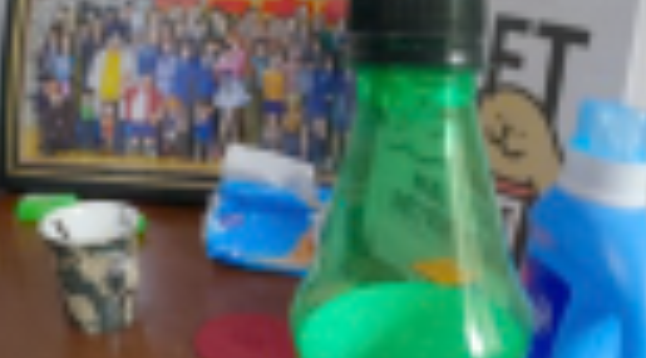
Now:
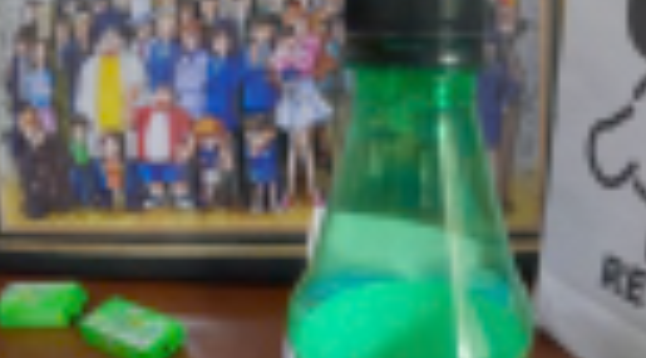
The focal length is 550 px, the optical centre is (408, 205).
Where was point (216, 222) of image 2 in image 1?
[170, 165]
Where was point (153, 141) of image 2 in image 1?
[137, 108]
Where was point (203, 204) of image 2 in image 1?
[163, 152]
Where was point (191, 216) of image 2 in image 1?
[154, 160]
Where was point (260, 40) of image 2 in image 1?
[209, 52]
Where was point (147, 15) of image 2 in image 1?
[141, 27]
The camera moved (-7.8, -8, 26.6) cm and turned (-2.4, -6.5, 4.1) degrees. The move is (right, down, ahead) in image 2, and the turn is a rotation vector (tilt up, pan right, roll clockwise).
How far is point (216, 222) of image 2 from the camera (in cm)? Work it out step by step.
In image 1: (170, 165)
Lens distortion: too large to triangulate
Estimated depth ≈ 46.7 cm
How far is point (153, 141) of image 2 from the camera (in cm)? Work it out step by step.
In image 1: (137, 108)
Lens distortion: too large to triangulate
Estimated depth ≈ 44.7 cm
